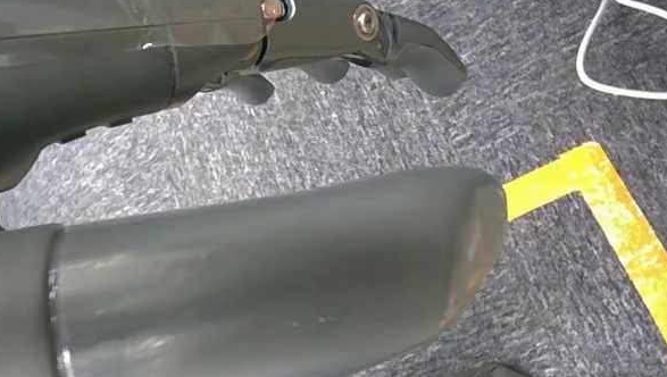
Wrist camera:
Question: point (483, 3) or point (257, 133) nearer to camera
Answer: The nearer one is point (483, 3).

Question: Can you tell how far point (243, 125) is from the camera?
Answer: Around 721 millimeters.

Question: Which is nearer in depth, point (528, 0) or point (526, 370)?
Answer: Point (526, 370) sits closer.

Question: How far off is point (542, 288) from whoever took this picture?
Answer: 508 millimeters.

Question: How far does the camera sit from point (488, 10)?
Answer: Roughly 600 millimeters.

